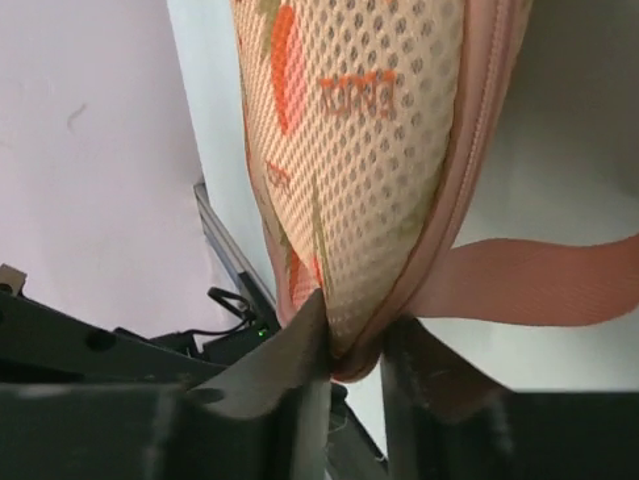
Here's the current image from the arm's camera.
> What's the depth of the spot at (166, 122) in this frame? Report lengths in inches. A rough figure will do.
25 inches
> Please report the distance between the lens and the spot at (531, 276). Report lengths in inches. A rough figure will do.
5 inches
> What is the Euclidean distance between the pink carry strap seen at (618, 268) and the spot at (333, 278)? Report lengths in inches. A rough figure will do.
3 inches
> In this picture, how far from the camera is the pink carry strap seen at (618, 268)? Report lengths in inches. A rough figure will do.
5 inches
> Calculate the distance from the spot at (542, 20) to the spot at (368, 200). Report lengths in inches. A rough figure will do.
3 inches
> How much distance separates the camera from the spot at (232, 213)? Report lengths in inches. A rough figure will do.
21 inches
